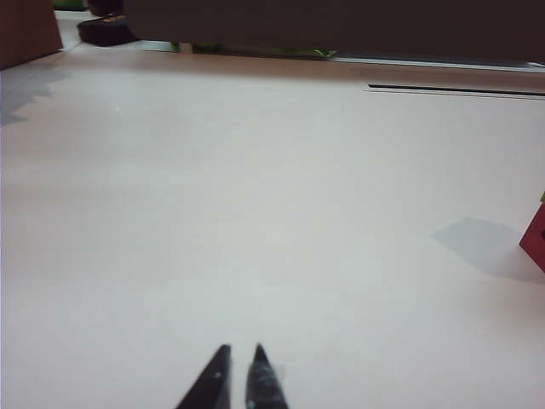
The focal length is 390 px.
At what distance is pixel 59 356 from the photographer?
0.747ft

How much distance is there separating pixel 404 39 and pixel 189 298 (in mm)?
654

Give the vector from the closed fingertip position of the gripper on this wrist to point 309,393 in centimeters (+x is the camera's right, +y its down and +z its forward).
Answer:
(2.6, 6.8, 12.4)

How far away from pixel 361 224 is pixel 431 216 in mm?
71

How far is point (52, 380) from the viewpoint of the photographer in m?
0.22

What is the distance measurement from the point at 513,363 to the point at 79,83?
2.025ft

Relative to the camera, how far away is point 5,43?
58.0 centimetres

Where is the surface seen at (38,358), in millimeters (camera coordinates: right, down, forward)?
(-141, 89, 226)

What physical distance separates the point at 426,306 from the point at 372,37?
58.7 centimetres

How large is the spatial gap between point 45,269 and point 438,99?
579mm

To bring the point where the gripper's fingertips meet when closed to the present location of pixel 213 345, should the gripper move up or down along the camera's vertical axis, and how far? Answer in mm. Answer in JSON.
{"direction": "down", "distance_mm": 49}

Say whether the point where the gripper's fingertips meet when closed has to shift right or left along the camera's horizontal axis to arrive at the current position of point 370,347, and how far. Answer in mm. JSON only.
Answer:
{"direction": "right", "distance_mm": 67}

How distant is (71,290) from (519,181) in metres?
0.44

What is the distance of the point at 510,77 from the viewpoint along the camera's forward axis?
73.0cm

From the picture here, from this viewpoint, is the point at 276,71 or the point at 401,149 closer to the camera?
the point at 401,149

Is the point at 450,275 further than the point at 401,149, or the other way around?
the point at 401,149

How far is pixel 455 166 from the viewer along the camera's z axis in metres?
0.44

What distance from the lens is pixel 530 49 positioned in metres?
0.73

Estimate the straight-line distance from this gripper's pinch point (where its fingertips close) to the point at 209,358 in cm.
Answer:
15.1

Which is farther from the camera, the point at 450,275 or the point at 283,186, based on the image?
the point at 283,186

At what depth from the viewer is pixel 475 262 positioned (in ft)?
1.03

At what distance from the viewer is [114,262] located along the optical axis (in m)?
0.29

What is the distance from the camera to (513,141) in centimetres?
50.7

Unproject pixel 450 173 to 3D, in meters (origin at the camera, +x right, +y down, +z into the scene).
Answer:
(0.189, -0.036, 0.430)

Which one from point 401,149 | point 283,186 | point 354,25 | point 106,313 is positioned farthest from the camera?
point 354,25

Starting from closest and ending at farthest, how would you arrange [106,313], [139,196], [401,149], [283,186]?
[106,313] → [139,196] → [283,186] → [401,149]

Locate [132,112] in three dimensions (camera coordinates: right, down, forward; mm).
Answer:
(-192, -122, 506)
